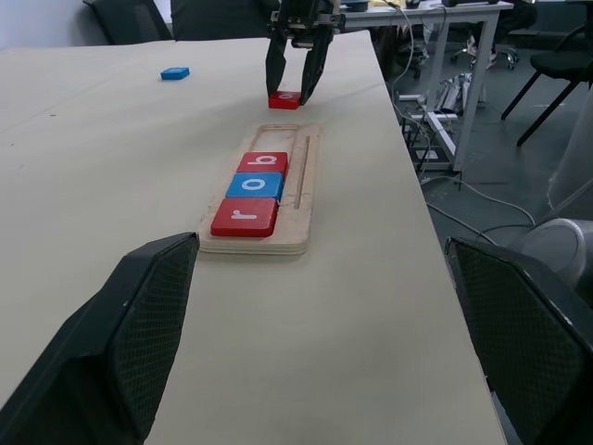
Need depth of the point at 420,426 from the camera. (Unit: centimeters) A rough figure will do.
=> 10
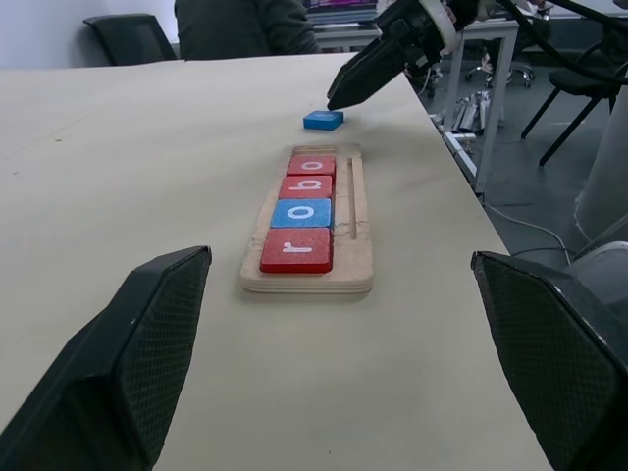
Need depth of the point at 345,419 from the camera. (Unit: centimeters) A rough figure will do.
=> 11
